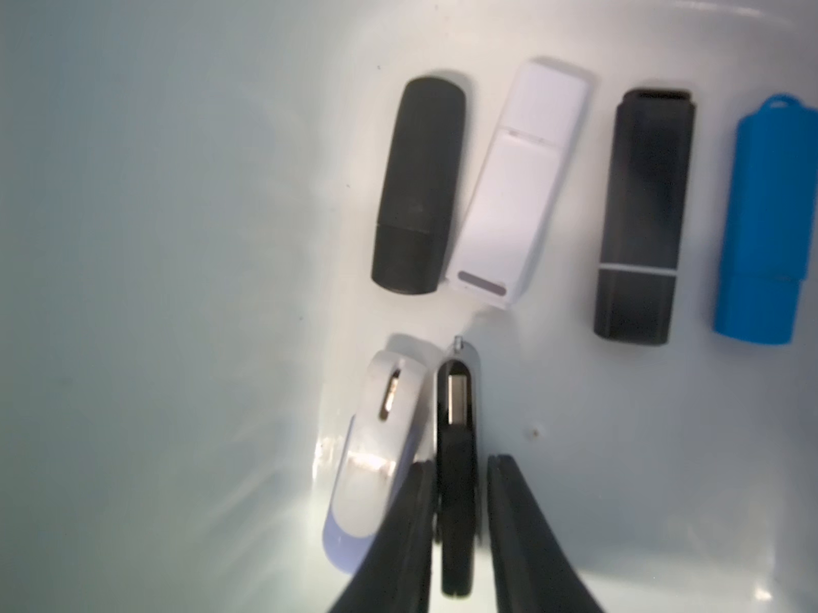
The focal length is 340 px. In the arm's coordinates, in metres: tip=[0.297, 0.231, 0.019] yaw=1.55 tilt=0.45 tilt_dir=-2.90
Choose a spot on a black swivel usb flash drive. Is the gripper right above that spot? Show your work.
Black swivel usb flash drive: at (456, 477)
Going straight down, the gripper lands at: (455, 490)
Offset right in the picture ≈ 0.002 m
Offset up in the picture ≈ 0.008 m
Picture right, in the arm's axes = (cos(yaw), sin(yaw)) = (cos(1.55), sin(1.55)) = (0.021, 1.000)
Picture up, in the arm's axes = (-sin(yaw), cos(yaw)) = (-1.000, 0.021)
Move = offset right × picture right + offset up × picture up = 0.002 × (0.021, 1.000) + 0.008 × (-1.000, 0.021) = (-0.008, 0.002) m
New position = tip + move = (0.297, 0.231) + (-0.008, 0.002) = (0.289, 0.233) m
Distance to move = √((-0.008)² + 0.002²) = 0.008 m
Lined up (within 0.02 m)? 0.008 < 0.02, so yes
